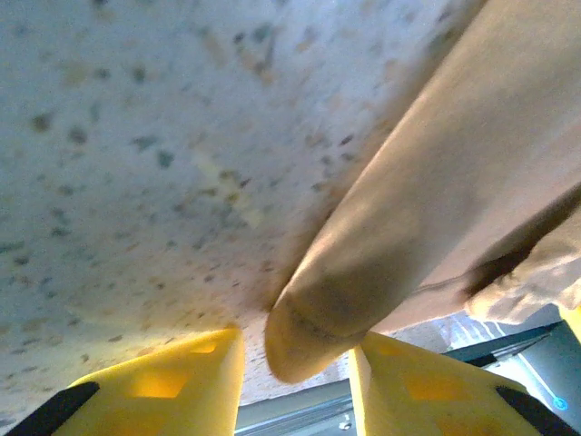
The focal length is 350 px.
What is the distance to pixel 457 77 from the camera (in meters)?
0.053

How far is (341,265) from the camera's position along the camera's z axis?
2.85 inches

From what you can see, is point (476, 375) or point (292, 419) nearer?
point (476, 375)

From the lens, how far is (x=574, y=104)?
60 millimetres

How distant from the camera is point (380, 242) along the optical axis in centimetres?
7.0

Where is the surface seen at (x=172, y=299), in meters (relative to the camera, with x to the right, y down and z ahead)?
(-0.023, 0.016, 0.068)

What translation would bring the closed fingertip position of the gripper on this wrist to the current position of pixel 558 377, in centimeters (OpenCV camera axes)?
(42.4, 21.9, 46.1)

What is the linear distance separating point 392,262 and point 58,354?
68 mm

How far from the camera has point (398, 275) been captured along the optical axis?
0.246 feet

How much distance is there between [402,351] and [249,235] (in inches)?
1.67

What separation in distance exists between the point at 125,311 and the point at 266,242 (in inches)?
1.14

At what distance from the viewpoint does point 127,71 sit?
3.5cm

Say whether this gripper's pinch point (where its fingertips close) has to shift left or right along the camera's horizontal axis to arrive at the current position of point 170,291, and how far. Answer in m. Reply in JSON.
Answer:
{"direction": "left", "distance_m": 0.024}

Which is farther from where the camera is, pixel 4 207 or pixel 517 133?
pixel 517 133

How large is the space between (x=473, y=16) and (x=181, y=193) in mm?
47

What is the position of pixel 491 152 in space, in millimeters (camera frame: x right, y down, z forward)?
(37, -12, 64)

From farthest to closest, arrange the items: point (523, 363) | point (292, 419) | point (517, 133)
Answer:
point (523, 363) → point (292, 419) → point (517, 133)

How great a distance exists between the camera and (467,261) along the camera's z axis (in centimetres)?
10.9

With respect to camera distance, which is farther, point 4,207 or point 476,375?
point 476,375

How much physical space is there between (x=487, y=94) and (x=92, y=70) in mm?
55

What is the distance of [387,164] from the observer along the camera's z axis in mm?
62

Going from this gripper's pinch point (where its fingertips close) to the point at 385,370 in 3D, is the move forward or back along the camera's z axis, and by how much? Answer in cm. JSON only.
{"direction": "back", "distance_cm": 2.5}

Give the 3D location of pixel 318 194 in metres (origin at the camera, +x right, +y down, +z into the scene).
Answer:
(0.005, -0.004, 0.062)

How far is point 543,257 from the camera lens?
0.341 ft

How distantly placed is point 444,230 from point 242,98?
5.1cm

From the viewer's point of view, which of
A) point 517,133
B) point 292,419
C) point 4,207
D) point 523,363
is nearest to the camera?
point 4,207

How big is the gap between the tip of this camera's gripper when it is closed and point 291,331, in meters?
0.013
